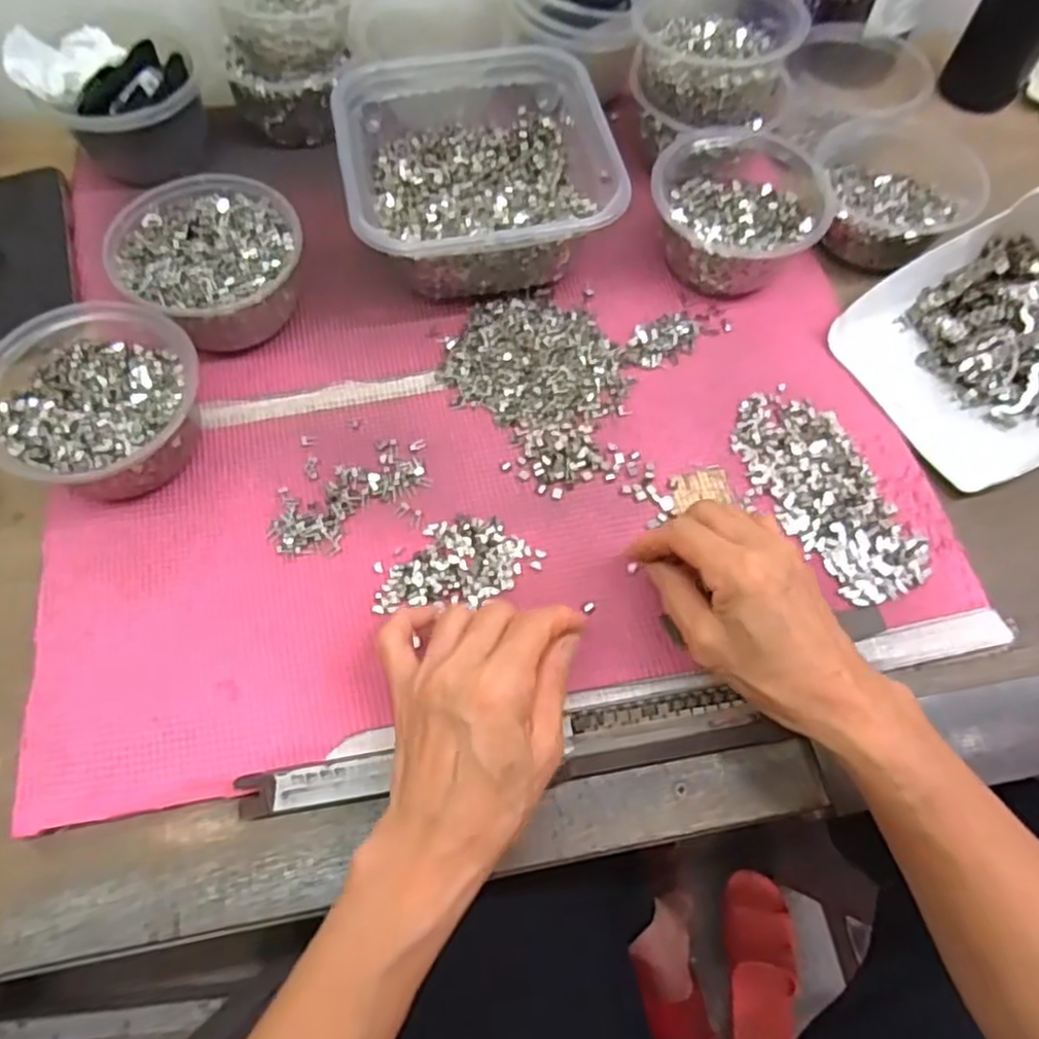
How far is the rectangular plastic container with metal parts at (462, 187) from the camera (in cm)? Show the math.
Endpoints: (341, 171), (628, 173)
Physical size ~ 19.6 cm
Size in pixels = sqrt((628 - 341)**2 + (173 - 171)**2) = 287 px
Focal length ~ 730 px
Depth = focal length * physical size / size in pixels = 730 * 19.6 / 287 = 49.9 cm
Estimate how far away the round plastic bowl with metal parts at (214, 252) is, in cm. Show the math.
Endpoints: (101, 258), (301, 258)
Physical size ~ 12.9 cm
Size in pixels = 301 - 101 = 200 px
Depth = focal length * physical size / size in pixels = 730 * 12.9 / 200 = 47.1 cm
